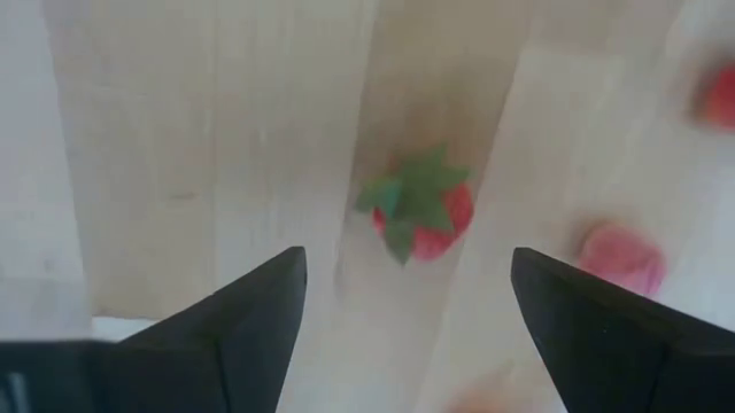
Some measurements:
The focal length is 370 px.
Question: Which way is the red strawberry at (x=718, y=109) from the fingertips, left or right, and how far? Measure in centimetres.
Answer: 11.7 centimetres to the right

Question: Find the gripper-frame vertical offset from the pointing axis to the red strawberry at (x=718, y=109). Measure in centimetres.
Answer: 4.2 centimetres up

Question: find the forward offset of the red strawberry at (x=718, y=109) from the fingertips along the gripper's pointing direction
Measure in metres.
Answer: 0.042 metres

